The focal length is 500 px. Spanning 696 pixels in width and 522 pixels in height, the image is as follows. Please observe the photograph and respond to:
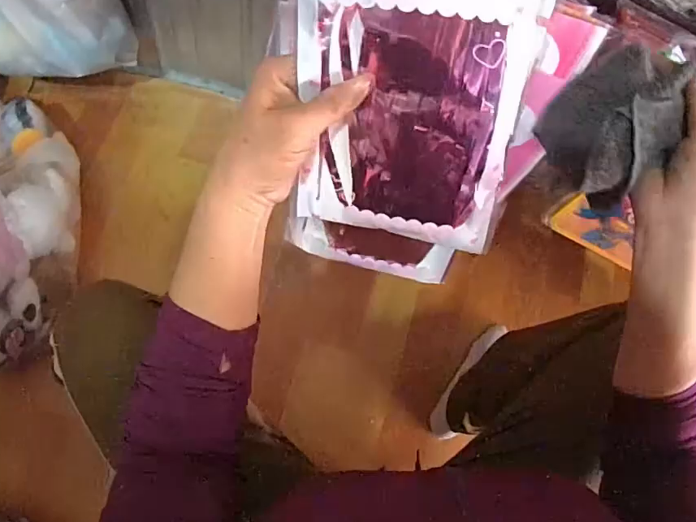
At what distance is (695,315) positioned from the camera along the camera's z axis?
0.294m

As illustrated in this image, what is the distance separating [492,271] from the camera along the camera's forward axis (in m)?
0.933

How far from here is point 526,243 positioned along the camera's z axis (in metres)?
0.976

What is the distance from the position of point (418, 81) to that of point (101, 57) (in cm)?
66.6

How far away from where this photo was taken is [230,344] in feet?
1.059

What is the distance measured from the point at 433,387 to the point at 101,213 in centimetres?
69.8

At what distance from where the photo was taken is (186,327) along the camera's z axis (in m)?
0.318

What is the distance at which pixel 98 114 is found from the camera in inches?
35.64

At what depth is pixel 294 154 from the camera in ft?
0.957

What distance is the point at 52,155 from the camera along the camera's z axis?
0.725 meters

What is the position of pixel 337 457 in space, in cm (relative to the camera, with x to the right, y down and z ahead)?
(-1.7, 31.3, 75.3)

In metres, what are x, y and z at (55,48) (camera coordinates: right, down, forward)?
(-0.469, -0.341, 0.647)

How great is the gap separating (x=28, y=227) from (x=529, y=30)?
2.353 feet

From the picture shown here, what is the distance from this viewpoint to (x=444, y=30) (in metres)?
0.250

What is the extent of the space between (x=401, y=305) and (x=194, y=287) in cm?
58.8

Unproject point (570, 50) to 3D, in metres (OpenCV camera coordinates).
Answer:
(0.216, -0.204, 0.419)

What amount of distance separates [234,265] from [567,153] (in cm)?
23.0
